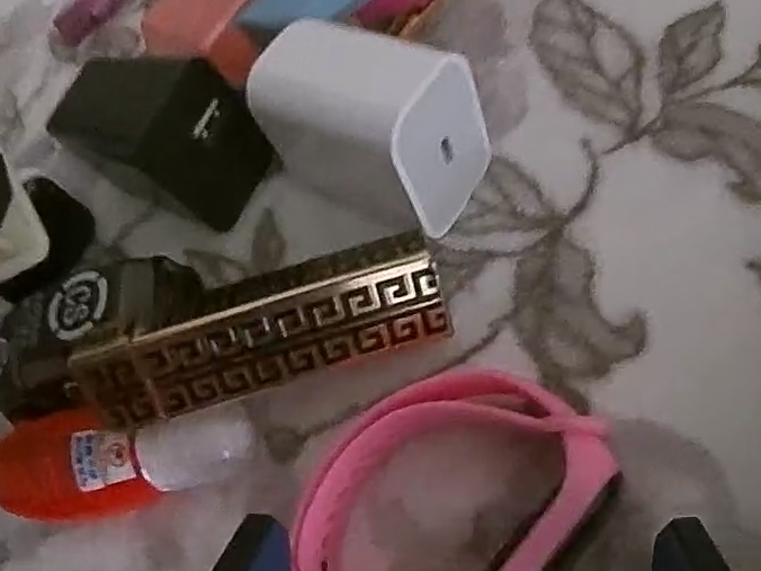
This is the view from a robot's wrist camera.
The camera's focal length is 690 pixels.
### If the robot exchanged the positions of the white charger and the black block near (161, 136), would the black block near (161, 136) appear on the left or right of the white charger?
right

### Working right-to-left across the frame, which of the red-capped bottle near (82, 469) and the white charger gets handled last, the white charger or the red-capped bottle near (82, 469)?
the red-capped bottle

